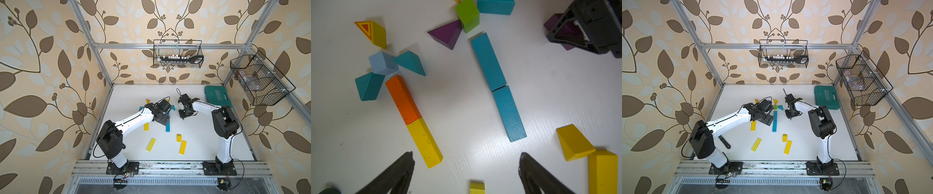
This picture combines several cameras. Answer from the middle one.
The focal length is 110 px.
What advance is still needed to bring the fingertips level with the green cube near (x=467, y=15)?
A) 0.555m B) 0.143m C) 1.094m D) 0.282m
B
